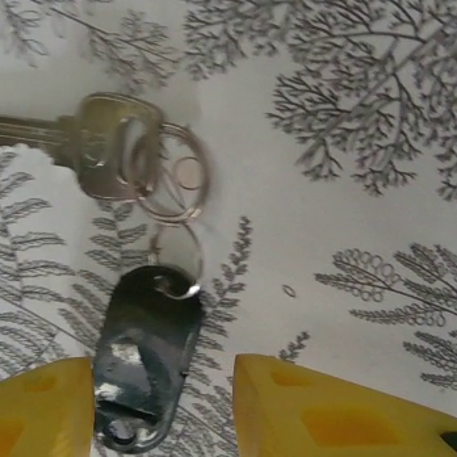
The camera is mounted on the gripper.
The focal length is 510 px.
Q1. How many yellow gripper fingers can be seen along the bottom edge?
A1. two

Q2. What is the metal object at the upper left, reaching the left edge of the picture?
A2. a key

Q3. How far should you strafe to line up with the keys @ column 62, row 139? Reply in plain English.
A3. Estimate: 24 mm to the left.

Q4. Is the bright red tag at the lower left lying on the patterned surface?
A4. The tag lying on the patterned surface is black or very dark, not bright red.

